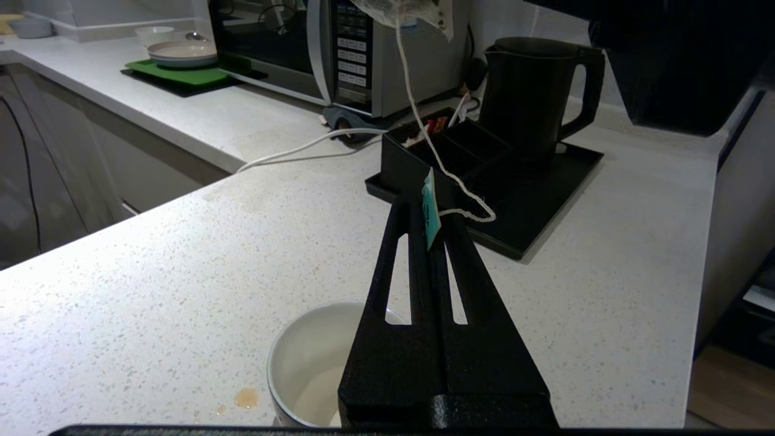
1. Suppose the black kettle were placed in the cup's spot. Would it appear larger in the camera image than it does now?
A: yes
B: no
B
2. If someone looked at this image through the back of the sheet, on which side of the cup would they see the black kettle, left or right?
A: right
B: left
B
3. A card covers exactly one half of the image, right or left. Which half must it be if the black kettle is hidden?
A: right
B: left
A
4. Would panning the wrist camera slightly right bring the cup nearer the image centre?
A: no
B: yes
A
5. Suppose a leash fixed at the camera lets a toy go as far as the black kettle at most. Could the toy get to the cup?
A: no
B: yes
A
